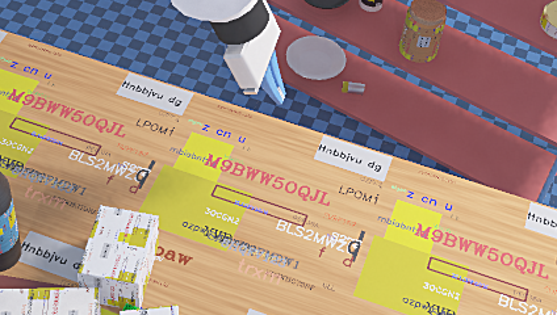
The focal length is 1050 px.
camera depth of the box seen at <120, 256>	1.29 meters
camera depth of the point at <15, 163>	1.45 meters
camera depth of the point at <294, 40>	2.54 meters
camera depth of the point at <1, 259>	1.32 meters
